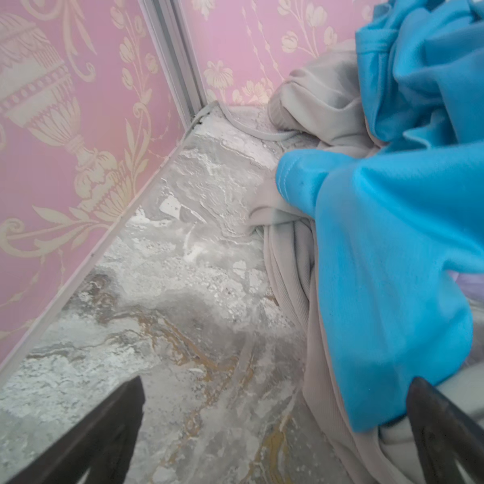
**Determine whether the turquoise cloth seen at (435, 210) is within 60 millimetres of the end-effector fingertips.
Options: No | Yes**
No

